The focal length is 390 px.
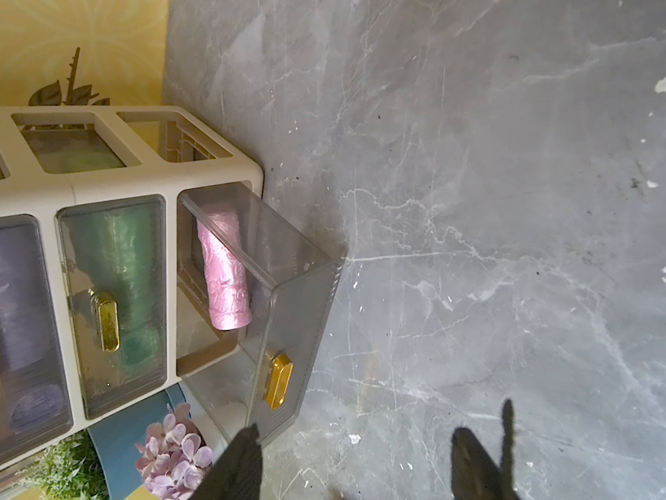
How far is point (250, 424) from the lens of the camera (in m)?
0.317

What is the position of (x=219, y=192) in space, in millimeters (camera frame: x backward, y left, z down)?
(-310, 89, -43)

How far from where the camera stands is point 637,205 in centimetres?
16.0

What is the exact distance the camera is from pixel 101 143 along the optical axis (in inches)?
12.68

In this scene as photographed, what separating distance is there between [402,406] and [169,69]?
16.16 inches

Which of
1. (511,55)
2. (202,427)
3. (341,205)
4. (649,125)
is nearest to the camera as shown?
(649,125)

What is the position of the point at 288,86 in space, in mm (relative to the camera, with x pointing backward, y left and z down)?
(-301, 34, -120)

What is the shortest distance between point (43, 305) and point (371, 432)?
25.4 cm

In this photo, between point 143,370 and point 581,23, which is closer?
point 581,23

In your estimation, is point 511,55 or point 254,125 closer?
point 511,55

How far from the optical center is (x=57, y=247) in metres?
0.255

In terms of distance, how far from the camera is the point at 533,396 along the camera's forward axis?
8.47 inches

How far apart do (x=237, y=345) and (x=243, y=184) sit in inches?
6.76

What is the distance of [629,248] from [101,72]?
52.5cm

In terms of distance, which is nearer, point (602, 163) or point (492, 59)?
point (602, 163)

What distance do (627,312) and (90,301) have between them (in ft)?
1.084

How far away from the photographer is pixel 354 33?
24.3 cm

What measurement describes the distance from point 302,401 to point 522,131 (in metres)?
0.304

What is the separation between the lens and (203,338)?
41.2 centimetres

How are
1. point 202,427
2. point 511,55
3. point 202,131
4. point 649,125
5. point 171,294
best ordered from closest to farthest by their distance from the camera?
point 649,125, point 511,55, point 171,294, point 202,131, point 202,427

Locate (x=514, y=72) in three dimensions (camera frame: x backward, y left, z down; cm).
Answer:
(-18.1, -8.8, -8.0)

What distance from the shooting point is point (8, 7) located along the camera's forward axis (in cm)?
36.9

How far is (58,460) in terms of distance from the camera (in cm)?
53.3
